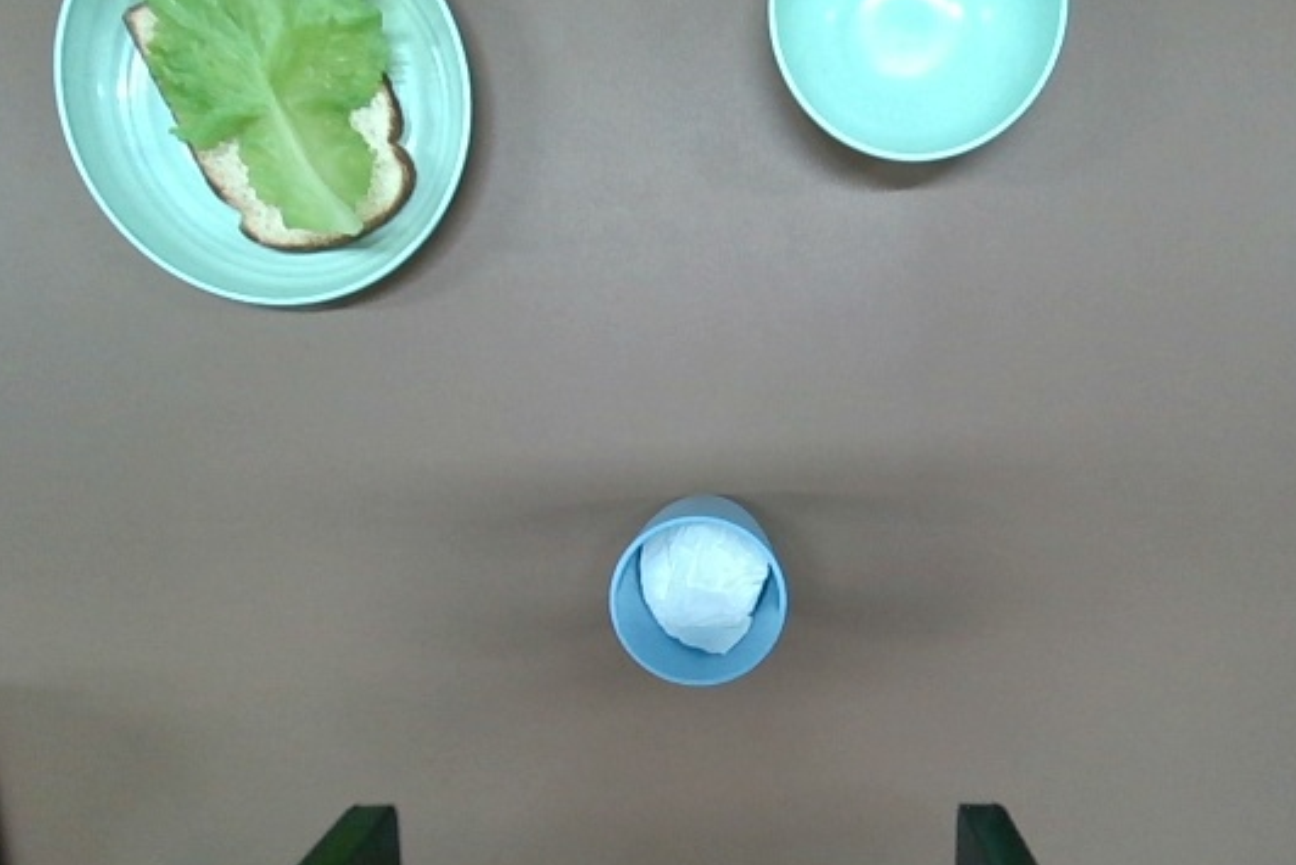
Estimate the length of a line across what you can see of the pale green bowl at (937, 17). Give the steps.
True span ~ 13.5 cm
Edge pixels: (771, 17), (1065, 17)
Apparent span = 1065 - 771 = 294 px
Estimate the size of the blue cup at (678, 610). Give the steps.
True span ~ 8.4 cm
Edge pixels: (627, 652), (768, 539)
Apparent span = sqrt((768 - 627)**2 + (652 - 539)**2) = 181 px
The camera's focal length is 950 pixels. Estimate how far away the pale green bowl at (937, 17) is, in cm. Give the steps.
Depth = focal length * true span / apparent span = 950 * 13.5 / 294 = 43.6 cm
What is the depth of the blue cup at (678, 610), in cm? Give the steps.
Depth = focal length * true span / apparent span = 950 * 8.4 / 181 = 44.1 cm
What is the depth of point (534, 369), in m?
0.506
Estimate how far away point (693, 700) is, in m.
0.542
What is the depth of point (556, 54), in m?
0.477
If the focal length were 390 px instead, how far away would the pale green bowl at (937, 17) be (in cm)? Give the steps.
Depth = focal length * true span / apparent span = 390 * 13.5 / 294 = 17.9 cm
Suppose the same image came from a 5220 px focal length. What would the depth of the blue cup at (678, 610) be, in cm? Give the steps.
Depth = focal length * true span / apparent span = 5220 * 8.4 / 181 = 242.3 cm
